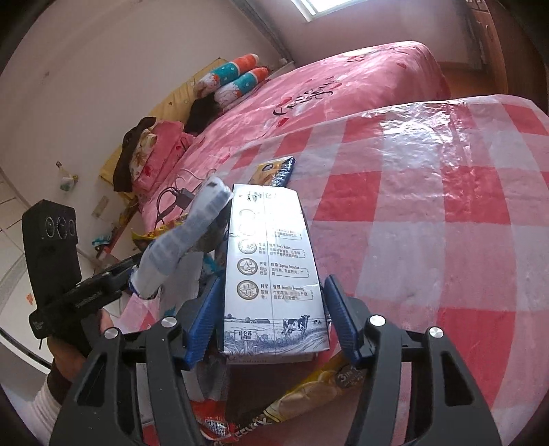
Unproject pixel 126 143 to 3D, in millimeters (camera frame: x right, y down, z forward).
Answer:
(-1261, -704, 1332)

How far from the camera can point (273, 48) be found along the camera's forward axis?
2.090 m

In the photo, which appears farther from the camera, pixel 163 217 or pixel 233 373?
pixel 163 217

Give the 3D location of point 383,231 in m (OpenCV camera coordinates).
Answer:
(0.077, 0.003, 0.138)

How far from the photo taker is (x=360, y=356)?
0.191 ft

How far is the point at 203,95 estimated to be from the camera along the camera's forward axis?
1.707 metres

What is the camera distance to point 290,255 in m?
0.120

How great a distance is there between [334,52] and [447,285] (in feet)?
8.955

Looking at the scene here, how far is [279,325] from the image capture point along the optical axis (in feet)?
0.302

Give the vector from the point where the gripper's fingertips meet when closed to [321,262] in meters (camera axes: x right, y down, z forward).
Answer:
(0.032, -0.010, 0.026)

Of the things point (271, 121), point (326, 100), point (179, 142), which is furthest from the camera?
point (179, 142)

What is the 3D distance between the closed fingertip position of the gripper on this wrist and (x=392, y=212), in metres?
0.099

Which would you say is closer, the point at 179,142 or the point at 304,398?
the point at 304,398

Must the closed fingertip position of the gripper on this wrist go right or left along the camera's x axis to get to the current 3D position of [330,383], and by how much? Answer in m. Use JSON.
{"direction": "right", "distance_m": 0.025}

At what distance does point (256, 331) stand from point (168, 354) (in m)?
0.044

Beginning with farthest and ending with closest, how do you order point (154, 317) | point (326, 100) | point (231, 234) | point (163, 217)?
point (163, 217) → point (326, 100) → point (154, 317) → point (231, 234)

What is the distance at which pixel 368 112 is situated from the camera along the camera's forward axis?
236 mm

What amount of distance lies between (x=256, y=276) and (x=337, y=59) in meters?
1.493

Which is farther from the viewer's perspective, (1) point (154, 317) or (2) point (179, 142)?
(2) point (179, 142)

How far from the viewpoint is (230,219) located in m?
0.128

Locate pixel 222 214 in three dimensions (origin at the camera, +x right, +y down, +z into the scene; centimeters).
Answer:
(-3.6, -0.8, 13.8)

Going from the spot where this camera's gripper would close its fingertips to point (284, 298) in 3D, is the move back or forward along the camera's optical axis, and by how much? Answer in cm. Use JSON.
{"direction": "back", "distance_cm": 2.8}

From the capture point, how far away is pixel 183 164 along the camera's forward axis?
1308 millimetres

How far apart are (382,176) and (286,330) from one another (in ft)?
0.489

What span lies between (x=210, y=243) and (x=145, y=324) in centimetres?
23.5

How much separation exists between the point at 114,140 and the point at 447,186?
97.03 inches

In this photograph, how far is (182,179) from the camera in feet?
3.510
